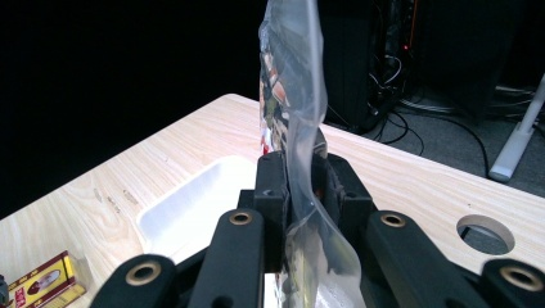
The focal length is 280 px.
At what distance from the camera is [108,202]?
1.429 feet

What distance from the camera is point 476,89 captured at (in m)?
1.193

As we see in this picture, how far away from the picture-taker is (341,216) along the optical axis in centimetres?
7.7

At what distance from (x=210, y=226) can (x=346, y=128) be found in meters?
1.397

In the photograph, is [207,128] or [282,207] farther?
[207,128]

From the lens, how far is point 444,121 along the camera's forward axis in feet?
4.900

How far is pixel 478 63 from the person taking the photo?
1.146 meters

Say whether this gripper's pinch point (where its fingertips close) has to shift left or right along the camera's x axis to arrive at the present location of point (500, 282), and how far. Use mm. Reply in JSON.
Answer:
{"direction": "right", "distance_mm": 34}

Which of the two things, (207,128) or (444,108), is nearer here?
(207,128)

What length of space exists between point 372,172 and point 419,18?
4.687 feet

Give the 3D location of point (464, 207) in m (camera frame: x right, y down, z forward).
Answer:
(0.222, 0.062, 0.320)

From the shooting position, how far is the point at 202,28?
3.651 ft

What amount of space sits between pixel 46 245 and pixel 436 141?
4.997 feet

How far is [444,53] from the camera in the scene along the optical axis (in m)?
1.333

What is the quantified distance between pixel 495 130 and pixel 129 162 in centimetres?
161.4

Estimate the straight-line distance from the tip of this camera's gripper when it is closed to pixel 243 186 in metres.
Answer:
0.209

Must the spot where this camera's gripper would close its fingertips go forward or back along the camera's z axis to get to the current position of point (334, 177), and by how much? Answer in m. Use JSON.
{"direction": "back", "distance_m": 0.026}

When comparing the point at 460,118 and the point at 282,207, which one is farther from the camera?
the point at 460,118

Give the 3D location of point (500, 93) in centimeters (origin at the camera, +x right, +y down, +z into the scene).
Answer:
(126.2, -33.7, 153.2)

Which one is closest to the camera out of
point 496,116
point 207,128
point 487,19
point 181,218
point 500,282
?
point 500,282

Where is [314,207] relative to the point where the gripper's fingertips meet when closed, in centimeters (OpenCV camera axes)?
(0.3, 0.8, -3.4)

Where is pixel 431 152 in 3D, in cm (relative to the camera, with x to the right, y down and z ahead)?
(76.5, -0.9, 133.8)

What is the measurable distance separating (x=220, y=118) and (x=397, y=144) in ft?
3.719

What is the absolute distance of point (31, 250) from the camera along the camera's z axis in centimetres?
38.3

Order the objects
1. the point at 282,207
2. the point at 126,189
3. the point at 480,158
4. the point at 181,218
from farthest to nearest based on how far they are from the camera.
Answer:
the point at 480,158
the point at 126,189
the point at 181,218
the point at 282,207

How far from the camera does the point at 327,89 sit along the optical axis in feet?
5.025

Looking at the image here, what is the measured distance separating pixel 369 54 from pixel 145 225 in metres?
1.291
